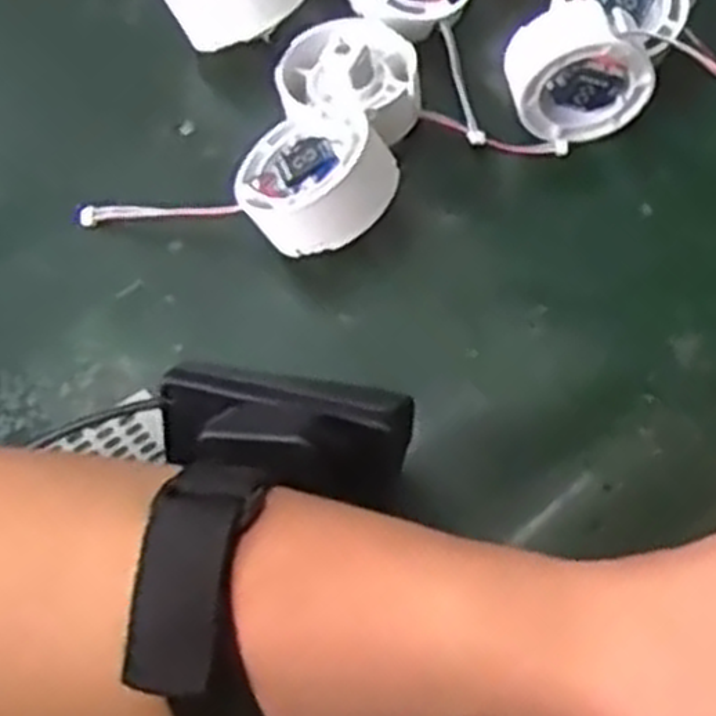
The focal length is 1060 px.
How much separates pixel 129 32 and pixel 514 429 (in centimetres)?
26.3

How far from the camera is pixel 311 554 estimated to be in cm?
26.4

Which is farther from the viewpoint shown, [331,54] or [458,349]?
[331,54]

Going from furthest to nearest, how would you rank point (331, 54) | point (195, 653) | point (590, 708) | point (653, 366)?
point (331, 54)
point (653, 366)
point (195, 653)
point (590, 708)

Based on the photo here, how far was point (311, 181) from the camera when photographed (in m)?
0.373

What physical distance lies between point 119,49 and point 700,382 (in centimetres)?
29.4

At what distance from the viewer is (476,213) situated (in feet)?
1.330

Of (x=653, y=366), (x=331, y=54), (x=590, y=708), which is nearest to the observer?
(x=590, y=708)

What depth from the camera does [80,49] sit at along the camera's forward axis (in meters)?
0.478

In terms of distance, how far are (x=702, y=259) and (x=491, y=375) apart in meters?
0.095

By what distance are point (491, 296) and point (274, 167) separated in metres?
0.092

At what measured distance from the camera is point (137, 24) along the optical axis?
0.482 meters

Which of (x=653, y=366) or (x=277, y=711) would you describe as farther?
(x=653, y=366)

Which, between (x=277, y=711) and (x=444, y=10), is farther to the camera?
(x=444, y=10)

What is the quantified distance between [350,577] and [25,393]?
165 millimetres

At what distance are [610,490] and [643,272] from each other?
0.092 meters

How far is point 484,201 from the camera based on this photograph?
41.0 centimetres

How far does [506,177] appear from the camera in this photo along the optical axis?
41.7cm

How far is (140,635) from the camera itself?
0.261m

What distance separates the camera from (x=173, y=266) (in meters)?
0.403

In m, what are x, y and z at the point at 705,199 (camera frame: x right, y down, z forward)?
(0.135, -0.061, 0.397)

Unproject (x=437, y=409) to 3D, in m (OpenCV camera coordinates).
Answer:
(0.027, 0.017, 0.353)

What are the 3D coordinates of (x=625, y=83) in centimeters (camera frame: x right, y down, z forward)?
(10.3, -10.7, 39.7)
